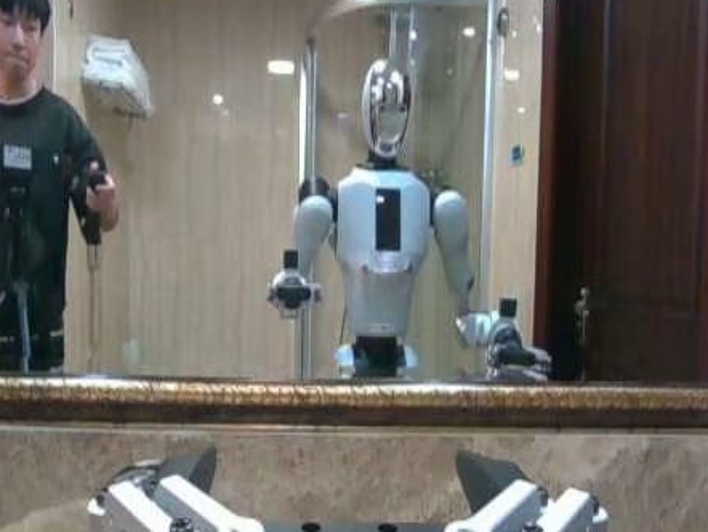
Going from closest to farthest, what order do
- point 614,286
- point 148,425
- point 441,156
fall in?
point 148,425 → point 614,286 → point 441,156

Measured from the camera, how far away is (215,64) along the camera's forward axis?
2.885m

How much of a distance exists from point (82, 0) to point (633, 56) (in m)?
2.196

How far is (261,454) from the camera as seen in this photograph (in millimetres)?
713

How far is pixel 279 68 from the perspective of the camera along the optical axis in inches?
115.01

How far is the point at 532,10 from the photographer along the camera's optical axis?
2253mm

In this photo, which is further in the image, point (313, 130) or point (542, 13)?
point (313, 130)

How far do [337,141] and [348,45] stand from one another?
40.3cm

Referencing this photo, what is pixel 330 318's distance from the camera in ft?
8.596

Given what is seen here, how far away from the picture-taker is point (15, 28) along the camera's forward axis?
1469 mm

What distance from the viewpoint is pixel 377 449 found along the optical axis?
0.734 metres

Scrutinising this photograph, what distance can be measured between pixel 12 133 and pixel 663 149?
1.882m

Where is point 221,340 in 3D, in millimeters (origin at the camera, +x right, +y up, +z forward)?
(-717, -303, 2781)

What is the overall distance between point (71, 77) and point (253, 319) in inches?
48.88

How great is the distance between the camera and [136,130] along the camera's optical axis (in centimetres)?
282.0

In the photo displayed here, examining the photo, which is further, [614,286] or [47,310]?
[614,286]

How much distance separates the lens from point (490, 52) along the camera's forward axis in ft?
8.396

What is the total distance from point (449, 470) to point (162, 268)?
2.336 meters

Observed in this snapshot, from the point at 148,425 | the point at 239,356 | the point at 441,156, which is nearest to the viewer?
the point at 148,425

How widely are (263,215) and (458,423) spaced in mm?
2254

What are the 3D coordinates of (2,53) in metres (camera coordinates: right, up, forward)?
(-1.033, 0.468, 1.471)

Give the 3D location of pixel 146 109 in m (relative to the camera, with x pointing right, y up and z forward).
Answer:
(-1.090, 0.614, 2.691)

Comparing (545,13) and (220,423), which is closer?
(220,423)
